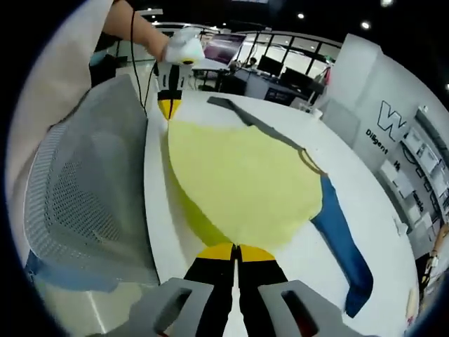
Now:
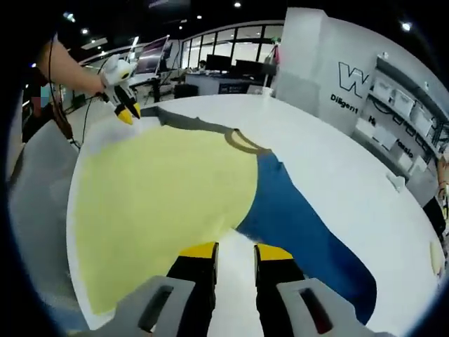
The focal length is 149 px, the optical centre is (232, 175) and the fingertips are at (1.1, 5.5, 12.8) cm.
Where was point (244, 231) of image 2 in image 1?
[315, 226]
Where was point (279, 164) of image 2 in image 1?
[332, 189]
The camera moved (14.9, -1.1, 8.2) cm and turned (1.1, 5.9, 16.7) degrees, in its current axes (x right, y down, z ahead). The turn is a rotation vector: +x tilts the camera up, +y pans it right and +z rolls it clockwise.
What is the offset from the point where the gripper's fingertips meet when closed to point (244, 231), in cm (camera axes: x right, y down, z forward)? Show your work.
In image 1: (315, 226)
Lens distortion: too large to triangulate
Estimated depth ≈ 19.1 cm
Right of the camera ≈ 1.6 cm
Down from the camera ≈ 7.5 cm
Offset = (right, down, depth) - fingertips = (1.6, 7.5, 19.1) - (1.1, 5.5, 12.8) = (0.5, 2.0, 6.3) cm
Is that point where the fingertips would close? no
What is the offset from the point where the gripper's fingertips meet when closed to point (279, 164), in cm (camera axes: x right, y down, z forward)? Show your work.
In image 1: (332, 189)
Lens distortion: too large to triangulate
Estimated depth ≈ 31.0 cm
Right of the camera ≈ 10.1 cm
Down from the camera ≈ -2.4 cm
Offset = (right, down, depth) - fingertips = (10.1, -2.4, 31.0) - (1.1, 5.5, 12.8) = (9.0, -7.9, 18.2) cm
Is that point where the fingertips would close? no
